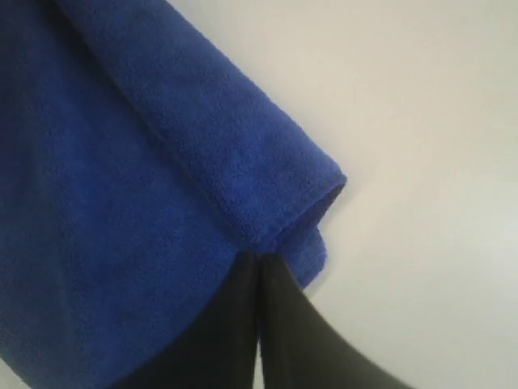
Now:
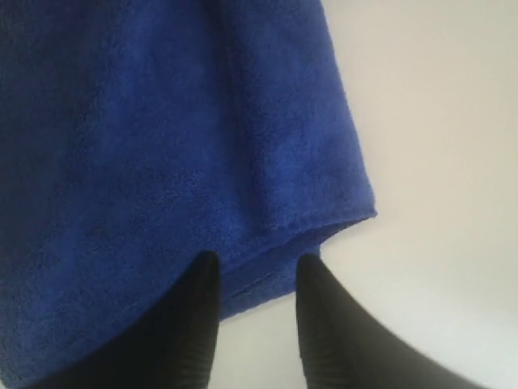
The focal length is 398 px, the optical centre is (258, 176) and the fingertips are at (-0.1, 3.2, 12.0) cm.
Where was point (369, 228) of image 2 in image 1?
[354, 191]
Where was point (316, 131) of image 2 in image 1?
[251, 141]
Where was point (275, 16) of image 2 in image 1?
[165, 72]
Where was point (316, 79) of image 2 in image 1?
[228, 99]
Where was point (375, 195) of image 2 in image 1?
[338, 162]
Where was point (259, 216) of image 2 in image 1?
[241, 237]
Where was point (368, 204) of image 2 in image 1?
[332, 174]
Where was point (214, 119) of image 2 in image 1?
[167, 179]
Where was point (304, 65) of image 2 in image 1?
[211, 94]
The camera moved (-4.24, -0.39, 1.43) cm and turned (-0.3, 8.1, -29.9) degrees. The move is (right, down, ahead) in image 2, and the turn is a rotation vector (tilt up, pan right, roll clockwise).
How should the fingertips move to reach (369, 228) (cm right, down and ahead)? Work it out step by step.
Same point in image 1: (354, 191)
Lens distortion: small
With the camera's turn undone = (354, 191) rotated by (0.3, -8.1, 29.9) degrees = (279, 219)
Shift in x = 279 − 369 = -90 px
Pixels from centre = 279 − 258 = 21 px
Depth = (focal length × move right − pixels from centre × move ahead) / shift = (398 × (-4.24) − 21 × 1.43) / (-90) = (-1687.52 − 30.03) / (-90) = -1717.55 / (-90) = 19.1 cm
Right of the camera = (x − centre x) × depth / focal length = (369 − 258) × 19.1 / 398 = 5.3 cm
Down from the camera = (y − centre y) × depth / focal length = (228 − 176) × 19.1 / 398 = 2.5 cm
Offset = (right, down, depth) − fingertips = (5.3, 2.5, 19.1) − (-0.1, 3.2, 12.0) = (5.4, -0.7, 7.1) cm
Between the fingers? no
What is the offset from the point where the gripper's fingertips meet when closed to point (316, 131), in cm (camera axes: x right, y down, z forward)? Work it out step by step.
Same point in image 1: (251, 141)
Lens distortion: small
With the camera's turn undone = (251, 141) rotated by (0.3, -8.1, 29.9) degrees = (216, 125)
Shift in x = 216 − 316 = -100 px
Pixels from centre = 216 − 258 = -42 px
Depth = (focal length × move right − pixels from centre × move ahead) / shift = (398 × (-4.24) − (-42) × 1.43) / (-100) = (-1687.52 − (-60.06)) / (-100) = -1627.46 / (-100) = 16.3 cm
Right of the camera = (x − centre x) × depth / focal length = (316 − 258) × 16.3 / 398 = 2.4 cm
Down from the camera = (y − centre y) × depth / focal length = (131 − 176) × 16.3 / 398 = -1.8 cm
Offset = (right, down, depth) − fingertips = (2.4, -1.8, 16.3) − (-0.1, 3.2, 12.0) = (2.5, -5.0, 4.3) cm
Between the fingers? no
